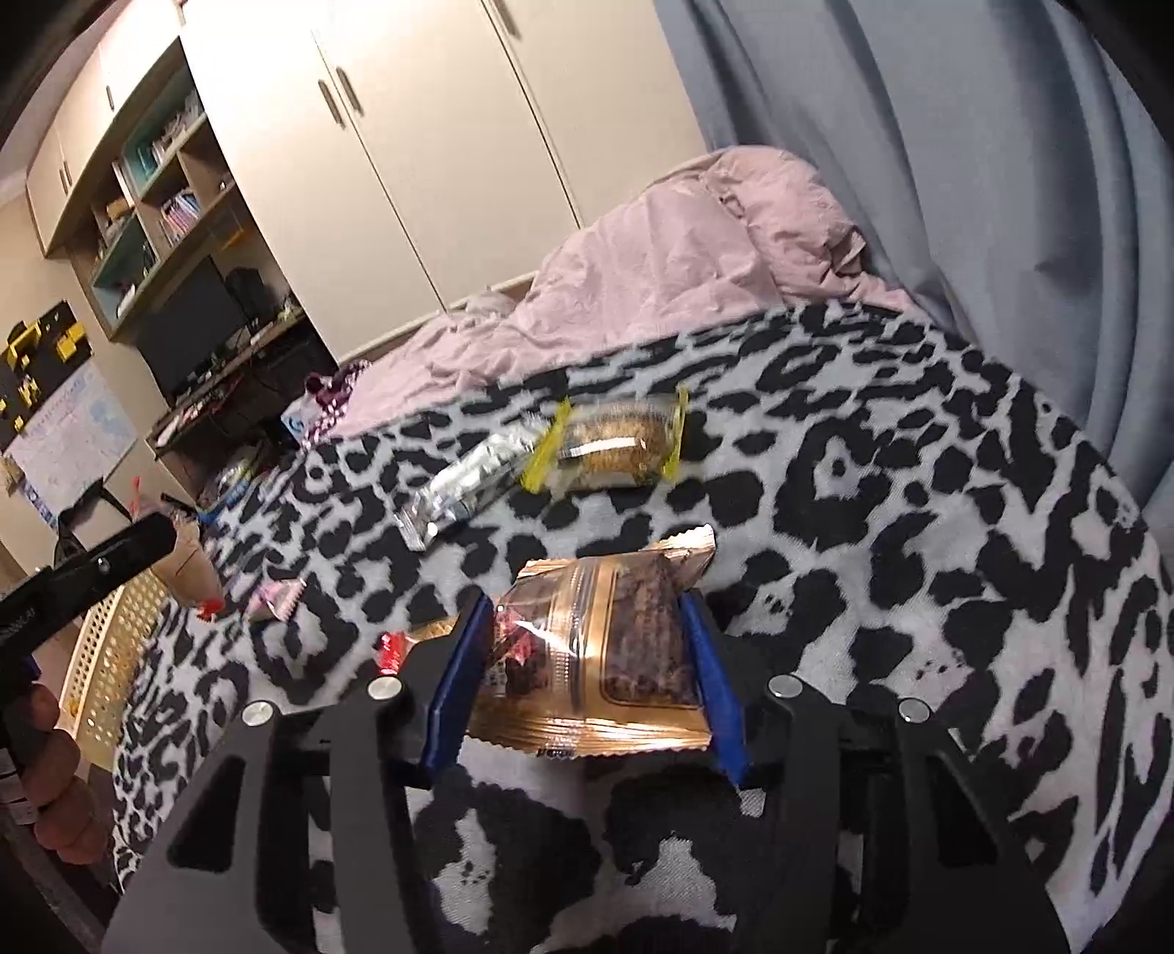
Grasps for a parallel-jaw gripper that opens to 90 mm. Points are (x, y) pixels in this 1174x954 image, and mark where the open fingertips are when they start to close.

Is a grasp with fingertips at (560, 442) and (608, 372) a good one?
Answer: No

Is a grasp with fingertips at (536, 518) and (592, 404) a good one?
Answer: Yes

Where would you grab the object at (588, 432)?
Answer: [[511, 524], [586, 401]]

